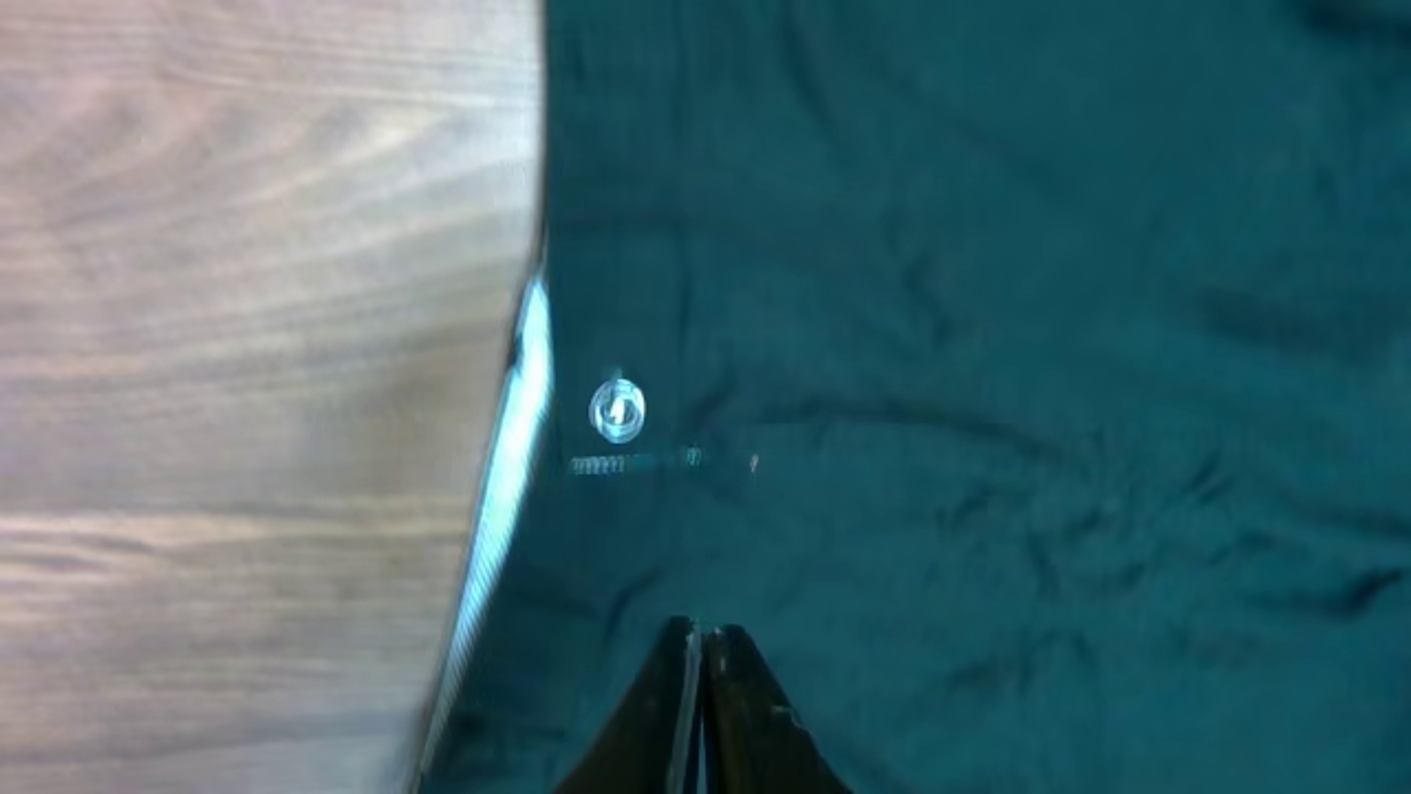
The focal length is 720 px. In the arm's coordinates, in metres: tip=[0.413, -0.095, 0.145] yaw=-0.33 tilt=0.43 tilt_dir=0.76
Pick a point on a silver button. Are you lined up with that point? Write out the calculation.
Silver button: at (620, 404)
Going straight down, the gripper lands at: (613, 464)
Error right in the image ≈ 0.001 m
Error up in the image ≈ 0.021 m
Image right, in the arm's axes = (cos(yaw), sin(yaw)) = (cos(-0.33), sin(-0.33)) = (0.946, -0.324)
Image up, in the arm's axes = (-sin(yaw), cos(yaw)) = (0.324, 0.946)
Move = error right · image right + error up · image up = 0.001 · (0.946, -0.324) + 0.021 · (0.324, 0.946) = (0.008, 0.020) m
Target = tip + move = (0.413, -0.095) + (0.008, 0.020) = (0.421, -0.075) m
Distance to move = √(0.008² + 0.020²) = 0.022 m
Lined up (within 0.02 m)? 0.022 ≥ 0.02, so no
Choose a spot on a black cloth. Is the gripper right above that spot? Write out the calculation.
Black cloth: at (982, 243)
Going straight down, the gripper lands at: (613, 464)
Error right in the image ≈ 0.133 m
Error up in the image ≈ 0.080 m
Image right, in the arm's axes = (cos(yaw), sin(yaw)) = (cos(-0.33), sin(-0.33)) = (0.946, -0.324)
Image up, in the arm's axes = (-sin(yaw), cos(yaw)) = (0.324, 0.946)
Move = error right · image right + error up · image up = 0.133 · (0.946, -0.324) + 0.080 · (0.324, 0.946) = (0.152, 0.033) m
Target = tip + move = (0.413, -0.095) + (0.152, 0.033) = (0.565, -0.062) m
Distance to move = √(0.152² + 0.033²) = 0.156 m
Lined up (within 0.02 m)? 0.156 ≥ 0.02, so no
